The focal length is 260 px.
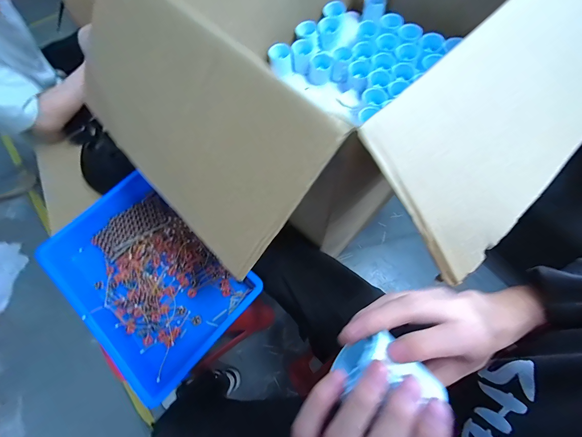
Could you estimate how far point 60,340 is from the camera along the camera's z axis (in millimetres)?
1098

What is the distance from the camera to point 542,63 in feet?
1.72

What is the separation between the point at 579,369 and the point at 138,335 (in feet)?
2.23

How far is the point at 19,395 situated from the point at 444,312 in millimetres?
1449

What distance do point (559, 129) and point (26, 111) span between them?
1338mm

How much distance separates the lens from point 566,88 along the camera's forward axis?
54.3 centimetres

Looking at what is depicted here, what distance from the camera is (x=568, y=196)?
1.29 metres

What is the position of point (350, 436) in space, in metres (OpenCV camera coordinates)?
(0.031, 0.113, 0.136)

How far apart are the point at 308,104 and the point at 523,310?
298 millimetres

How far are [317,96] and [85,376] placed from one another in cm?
142.6

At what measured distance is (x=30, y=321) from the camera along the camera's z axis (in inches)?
41.67

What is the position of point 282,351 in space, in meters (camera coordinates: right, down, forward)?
(-0.030, 0.486, 0.961)

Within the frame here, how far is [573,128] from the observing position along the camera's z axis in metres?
0.59

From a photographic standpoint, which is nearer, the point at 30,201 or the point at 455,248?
the point at 455,248

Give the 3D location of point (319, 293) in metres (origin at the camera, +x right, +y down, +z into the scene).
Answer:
(0.053, 0.139, 0.488)

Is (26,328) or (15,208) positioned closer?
(26,328)

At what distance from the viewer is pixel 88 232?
66.6 cm

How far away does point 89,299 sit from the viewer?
566mm

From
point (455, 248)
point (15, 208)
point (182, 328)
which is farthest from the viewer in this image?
point (15, 208)

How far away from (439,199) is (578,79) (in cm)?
55.6

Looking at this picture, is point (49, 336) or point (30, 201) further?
point (30, 201)

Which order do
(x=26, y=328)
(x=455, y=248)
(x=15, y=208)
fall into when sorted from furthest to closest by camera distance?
(x=15, y=208), (x=26, y=328), (x=455, y=248)

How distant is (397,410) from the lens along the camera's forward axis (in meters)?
0.14
